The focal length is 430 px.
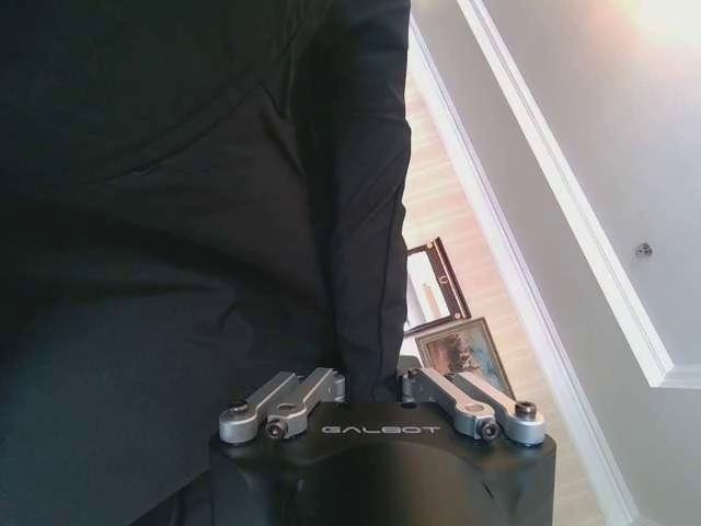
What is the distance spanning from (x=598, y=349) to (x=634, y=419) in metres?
0.486

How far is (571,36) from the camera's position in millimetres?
2394

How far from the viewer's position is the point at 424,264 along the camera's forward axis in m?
3.779

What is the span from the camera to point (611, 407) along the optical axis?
3042 mm

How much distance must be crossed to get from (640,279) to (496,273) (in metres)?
1.333

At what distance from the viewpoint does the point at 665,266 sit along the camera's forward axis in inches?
88.87

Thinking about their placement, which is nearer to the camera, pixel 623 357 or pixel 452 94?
pixel 623 357

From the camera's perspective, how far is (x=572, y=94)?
2547 millimetres

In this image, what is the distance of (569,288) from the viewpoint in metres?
3.117

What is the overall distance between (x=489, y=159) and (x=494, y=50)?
90.0cm

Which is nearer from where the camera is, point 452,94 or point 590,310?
point 590,310

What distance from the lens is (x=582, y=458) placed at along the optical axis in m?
3.314

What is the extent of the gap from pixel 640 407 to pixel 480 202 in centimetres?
204.3

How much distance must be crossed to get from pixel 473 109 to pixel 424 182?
76.4cm

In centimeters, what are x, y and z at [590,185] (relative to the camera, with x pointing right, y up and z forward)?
(153.0, 49.8, 264.8)

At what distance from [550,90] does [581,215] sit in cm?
83.2

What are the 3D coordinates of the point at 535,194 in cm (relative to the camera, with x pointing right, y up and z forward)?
(140.7, 52.7, 316.2)

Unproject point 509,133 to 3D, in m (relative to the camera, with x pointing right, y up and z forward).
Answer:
(1.244, 1.002, 3.224)

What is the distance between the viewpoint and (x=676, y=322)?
2317 millimetres

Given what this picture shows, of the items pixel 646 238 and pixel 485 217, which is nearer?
pixel 646 238

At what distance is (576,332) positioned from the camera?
321.8 centimetres
